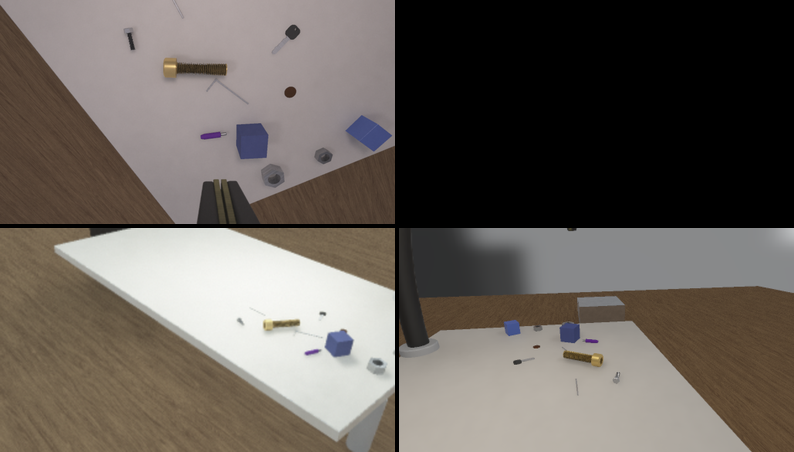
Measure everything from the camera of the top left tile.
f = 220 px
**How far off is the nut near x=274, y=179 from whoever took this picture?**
44.0cm.

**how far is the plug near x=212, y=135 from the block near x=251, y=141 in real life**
7.2cm.

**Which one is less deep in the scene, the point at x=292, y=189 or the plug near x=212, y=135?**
The plug near x=212, y=135.

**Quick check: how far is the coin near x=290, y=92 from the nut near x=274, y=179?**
18.2cm.

